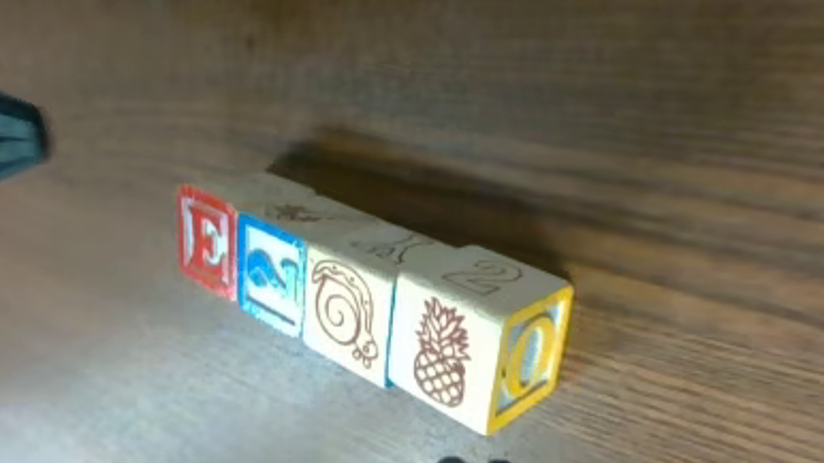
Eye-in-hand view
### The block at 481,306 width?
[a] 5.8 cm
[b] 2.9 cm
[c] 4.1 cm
c

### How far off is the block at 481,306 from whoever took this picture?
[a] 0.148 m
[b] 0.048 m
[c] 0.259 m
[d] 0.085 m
a

